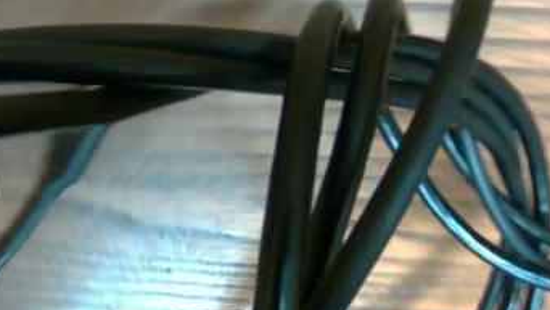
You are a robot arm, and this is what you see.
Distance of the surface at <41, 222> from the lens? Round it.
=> 15 centimetres.
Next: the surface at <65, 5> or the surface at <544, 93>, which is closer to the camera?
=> The surface at <65, 5>.
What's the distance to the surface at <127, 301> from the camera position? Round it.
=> 16 centimetres.
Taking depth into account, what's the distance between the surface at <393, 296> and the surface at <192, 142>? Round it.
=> 9 centimetres.
